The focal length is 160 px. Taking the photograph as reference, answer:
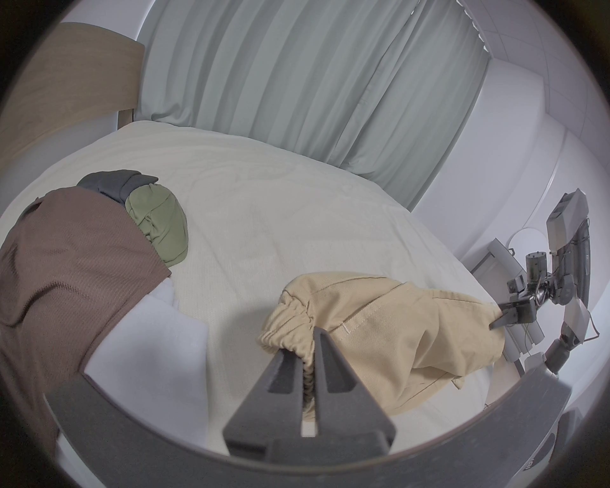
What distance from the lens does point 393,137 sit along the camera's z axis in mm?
1163

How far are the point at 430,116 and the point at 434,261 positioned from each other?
1.540m

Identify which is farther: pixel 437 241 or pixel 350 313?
pixel 437 241

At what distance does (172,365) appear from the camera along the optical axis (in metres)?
0.087

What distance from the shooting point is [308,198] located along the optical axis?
0.467m

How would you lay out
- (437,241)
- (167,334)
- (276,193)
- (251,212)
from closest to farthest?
(167,334) < (251,212) < (276,193) < (437,241)

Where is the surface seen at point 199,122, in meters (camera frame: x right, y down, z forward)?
(-0.632, -0.726, 0.734)

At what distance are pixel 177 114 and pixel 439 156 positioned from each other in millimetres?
2383

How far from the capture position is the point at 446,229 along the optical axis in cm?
150.2

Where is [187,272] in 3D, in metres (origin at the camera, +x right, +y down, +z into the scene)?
(-0.142, 0.033, 0.173)

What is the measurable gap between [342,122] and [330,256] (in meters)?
1.197

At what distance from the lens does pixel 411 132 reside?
45.58 inches

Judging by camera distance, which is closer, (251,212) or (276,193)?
(251,212)

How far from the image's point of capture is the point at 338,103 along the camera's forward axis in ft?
3.027

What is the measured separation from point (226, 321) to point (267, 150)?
887mm

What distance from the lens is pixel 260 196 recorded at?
0.368m

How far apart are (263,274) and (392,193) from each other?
1.833m

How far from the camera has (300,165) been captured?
77.3 centimetres

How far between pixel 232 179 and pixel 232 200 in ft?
0.362

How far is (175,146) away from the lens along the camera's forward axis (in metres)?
0.416

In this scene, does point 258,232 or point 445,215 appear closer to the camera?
point 258,232

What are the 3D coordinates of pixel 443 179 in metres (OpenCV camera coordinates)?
(1.606, -0.748, 1.481)

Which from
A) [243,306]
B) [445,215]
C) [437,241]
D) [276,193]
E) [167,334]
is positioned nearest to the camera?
[167,334]
